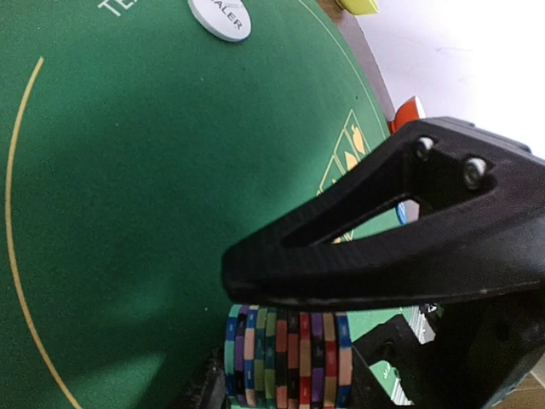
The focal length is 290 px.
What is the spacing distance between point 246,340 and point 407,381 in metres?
0.079

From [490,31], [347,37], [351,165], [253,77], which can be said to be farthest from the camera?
[490,31]

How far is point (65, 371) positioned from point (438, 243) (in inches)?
3.97

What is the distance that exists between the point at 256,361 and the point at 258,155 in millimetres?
101

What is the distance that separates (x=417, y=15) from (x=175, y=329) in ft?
2.062

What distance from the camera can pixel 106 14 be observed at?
0.269 ft

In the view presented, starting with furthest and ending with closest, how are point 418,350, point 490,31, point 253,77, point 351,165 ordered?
point 490,31 > point 351,165 > point 253,77 > point 418,350

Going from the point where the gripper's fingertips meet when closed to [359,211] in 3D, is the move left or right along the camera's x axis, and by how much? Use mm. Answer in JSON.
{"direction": "right", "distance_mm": 21}

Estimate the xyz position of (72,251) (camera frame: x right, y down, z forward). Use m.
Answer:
(-0.062, 0.012, 0.069)

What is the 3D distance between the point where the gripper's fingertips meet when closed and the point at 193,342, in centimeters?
3.4

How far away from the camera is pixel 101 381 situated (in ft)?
0.218

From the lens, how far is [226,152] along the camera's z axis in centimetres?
12.8

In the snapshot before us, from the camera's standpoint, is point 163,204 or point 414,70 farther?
point 414,70

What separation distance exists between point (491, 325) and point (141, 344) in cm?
11.3

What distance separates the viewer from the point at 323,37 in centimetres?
26.3

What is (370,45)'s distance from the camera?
50.5cm

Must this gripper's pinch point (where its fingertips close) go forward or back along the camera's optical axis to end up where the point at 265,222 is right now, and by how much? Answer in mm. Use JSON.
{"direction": "forward", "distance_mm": 49}

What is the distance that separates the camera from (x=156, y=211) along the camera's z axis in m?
0.096

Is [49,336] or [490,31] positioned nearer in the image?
[49,336]

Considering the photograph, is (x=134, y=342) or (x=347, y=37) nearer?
(x=134, y=342)

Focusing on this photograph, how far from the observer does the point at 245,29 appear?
149 millimetres

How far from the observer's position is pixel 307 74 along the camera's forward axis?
212 millimetres

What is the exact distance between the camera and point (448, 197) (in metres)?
0.069

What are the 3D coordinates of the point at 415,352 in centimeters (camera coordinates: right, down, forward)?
(6.1, 6.3, 11.0)

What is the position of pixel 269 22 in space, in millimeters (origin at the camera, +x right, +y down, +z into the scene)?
(-8, -140, 180)

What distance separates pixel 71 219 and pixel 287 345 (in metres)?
0.075

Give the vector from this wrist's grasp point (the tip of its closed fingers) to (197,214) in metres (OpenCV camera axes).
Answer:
(-0.034, -0.052, 0.017)
